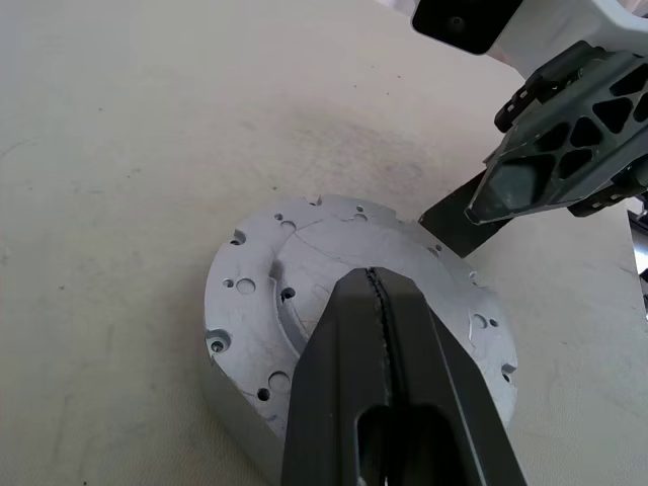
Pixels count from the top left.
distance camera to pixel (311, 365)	7 cm
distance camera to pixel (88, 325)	12 cm
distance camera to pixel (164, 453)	10 cm
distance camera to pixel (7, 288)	12 cm
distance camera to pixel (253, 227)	12 cm
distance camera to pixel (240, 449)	11 cm
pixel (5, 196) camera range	14 cm
